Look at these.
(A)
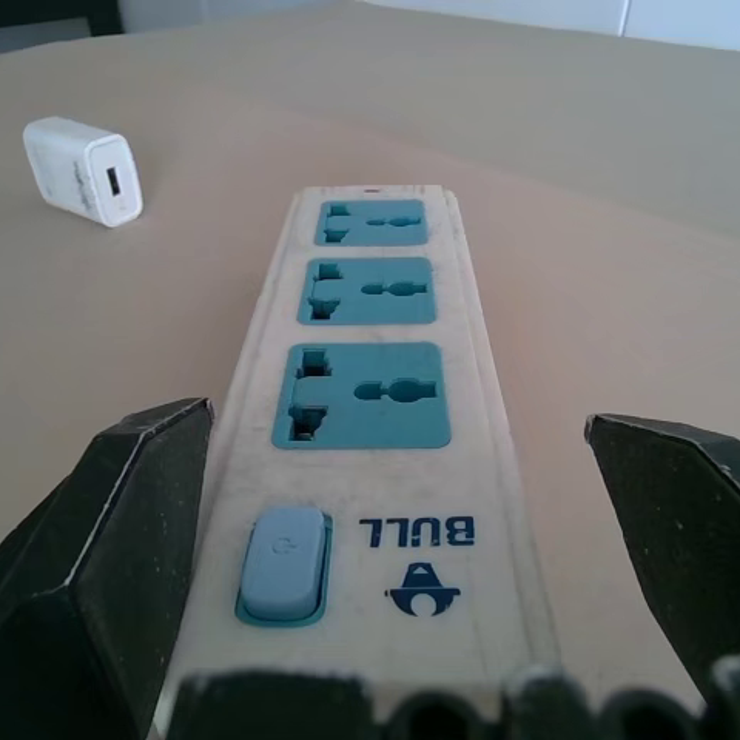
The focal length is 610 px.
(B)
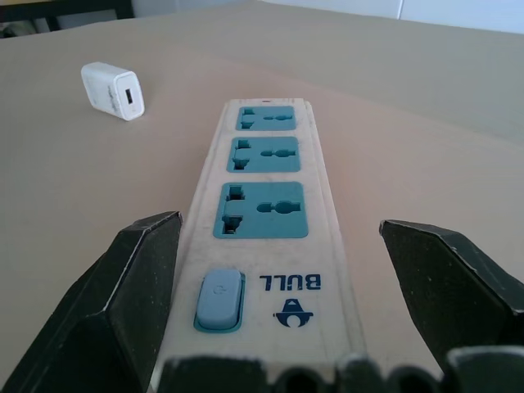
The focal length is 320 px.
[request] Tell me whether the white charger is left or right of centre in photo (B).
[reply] left
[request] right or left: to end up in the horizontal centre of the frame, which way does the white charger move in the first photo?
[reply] right
